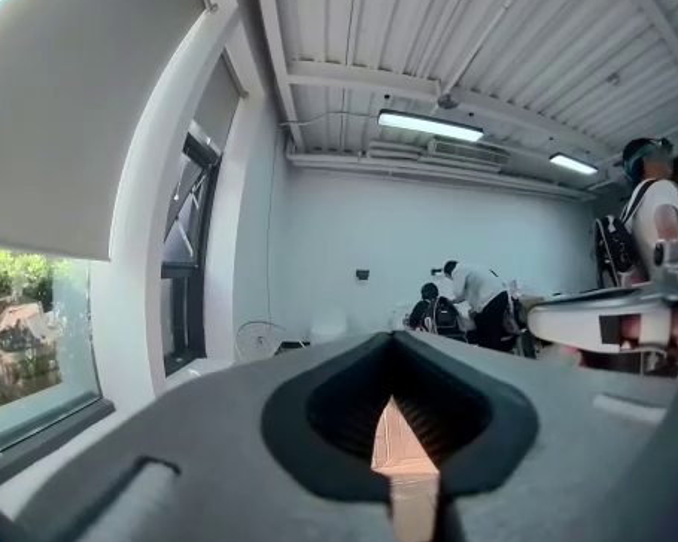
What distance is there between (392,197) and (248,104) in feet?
7.384

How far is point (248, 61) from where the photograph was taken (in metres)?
1.197

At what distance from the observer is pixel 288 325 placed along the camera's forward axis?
3.100 meters

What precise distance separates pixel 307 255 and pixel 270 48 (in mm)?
2366

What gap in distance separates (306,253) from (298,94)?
76.88 inches

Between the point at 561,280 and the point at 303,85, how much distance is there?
5445 millimetres

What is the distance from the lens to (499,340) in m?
1.950

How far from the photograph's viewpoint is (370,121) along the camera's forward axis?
2295 millimetres

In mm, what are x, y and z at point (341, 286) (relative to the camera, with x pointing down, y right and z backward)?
(215, 37, -3136)

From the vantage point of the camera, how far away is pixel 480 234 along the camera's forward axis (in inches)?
124.15

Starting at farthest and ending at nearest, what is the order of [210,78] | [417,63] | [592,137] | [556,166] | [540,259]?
[540,259]
[556,166]
[592,137]
[417,63]
[210,78]

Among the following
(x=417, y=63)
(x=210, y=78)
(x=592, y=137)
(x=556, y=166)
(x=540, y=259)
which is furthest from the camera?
(x=540, y=259)

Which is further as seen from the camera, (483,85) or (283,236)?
(283,236)

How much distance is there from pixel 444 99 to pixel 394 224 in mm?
1933

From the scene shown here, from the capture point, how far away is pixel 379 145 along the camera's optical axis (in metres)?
2.648

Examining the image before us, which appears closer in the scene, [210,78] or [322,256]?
[210,78]

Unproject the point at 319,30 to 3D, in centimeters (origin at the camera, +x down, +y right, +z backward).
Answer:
(-177.6, -26.5, -114.1)

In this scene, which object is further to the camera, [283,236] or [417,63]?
[283,236]

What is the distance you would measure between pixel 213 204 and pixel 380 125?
2.081 metres

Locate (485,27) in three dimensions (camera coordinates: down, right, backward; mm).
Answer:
(-1731, 962, -790)

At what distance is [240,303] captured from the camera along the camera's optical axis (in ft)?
5.820

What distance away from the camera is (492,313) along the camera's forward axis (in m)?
1.947

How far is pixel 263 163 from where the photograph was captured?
193.1 cm
